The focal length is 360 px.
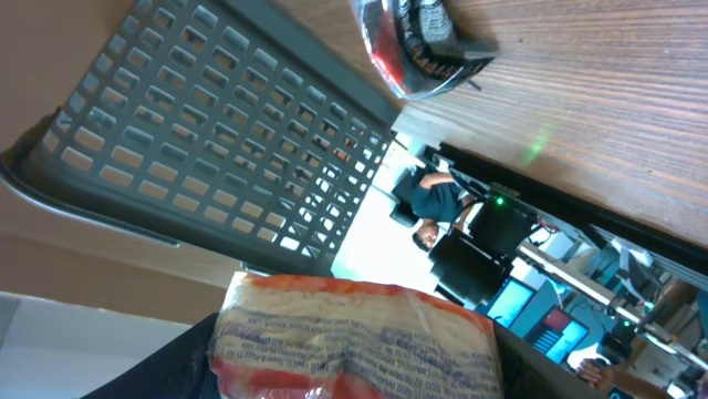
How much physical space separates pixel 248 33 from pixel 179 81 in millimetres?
87

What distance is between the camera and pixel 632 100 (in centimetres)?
15.5

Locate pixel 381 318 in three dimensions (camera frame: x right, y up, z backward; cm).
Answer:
(0.7, -2.6, -7.7)

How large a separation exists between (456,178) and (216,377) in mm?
470

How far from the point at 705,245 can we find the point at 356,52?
32.5cm

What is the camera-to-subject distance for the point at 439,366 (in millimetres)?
73

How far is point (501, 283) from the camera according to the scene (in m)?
0.393

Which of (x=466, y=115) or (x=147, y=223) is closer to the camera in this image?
(x=466, y=115)

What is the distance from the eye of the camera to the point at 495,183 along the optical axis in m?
0.428

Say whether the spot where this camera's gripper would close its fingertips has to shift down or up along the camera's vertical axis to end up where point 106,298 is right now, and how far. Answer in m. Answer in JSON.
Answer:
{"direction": "down", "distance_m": 0.187}

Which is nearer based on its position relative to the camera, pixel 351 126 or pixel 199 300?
pixel 351 126

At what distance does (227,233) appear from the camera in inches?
16.88

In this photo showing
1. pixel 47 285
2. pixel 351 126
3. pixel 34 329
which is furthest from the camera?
pixel 34 329

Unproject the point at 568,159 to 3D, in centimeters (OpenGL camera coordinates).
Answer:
(16.5, 3.0, -27.1)

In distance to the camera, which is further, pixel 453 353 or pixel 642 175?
pixel 642 175

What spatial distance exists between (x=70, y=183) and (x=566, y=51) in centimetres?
40.8

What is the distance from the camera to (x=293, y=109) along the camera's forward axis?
0.425 meters

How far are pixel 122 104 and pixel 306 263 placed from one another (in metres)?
0.292

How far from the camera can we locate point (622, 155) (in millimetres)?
210

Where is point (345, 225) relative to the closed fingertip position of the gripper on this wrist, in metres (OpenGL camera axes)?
(-0.007, -0.005, -0.428)

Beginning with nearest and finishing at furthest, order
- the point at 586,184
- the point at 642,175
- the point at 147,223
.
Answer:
the point at 642,175, the point at 586,184, the point at 147,223

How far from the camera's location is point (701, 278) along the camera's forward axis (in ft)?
0.929

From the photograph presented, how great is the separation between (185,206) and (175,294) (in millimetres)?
597

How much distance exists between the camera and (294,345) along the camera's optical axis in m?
0.074

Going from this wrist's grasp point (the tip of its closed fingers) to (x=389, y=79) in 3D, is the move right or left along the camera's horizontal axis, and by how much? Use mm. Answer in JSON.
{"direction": "right", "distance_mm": 22}

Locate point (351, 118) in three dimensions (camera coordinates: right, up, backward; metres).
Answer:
(0.001, 0.105, -0.470)

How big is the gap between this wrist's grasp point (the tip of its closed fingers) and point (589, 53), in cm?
14.3
